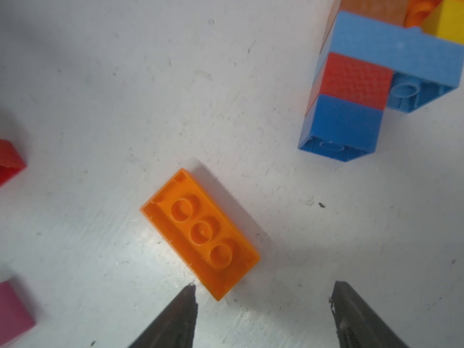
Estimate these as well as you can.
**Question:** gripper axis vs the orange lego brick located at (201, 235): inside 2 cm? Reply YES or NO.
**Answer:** NO

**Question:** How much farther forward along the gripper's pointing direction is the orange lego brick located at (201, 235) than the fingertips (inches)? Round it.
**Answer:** 1 in

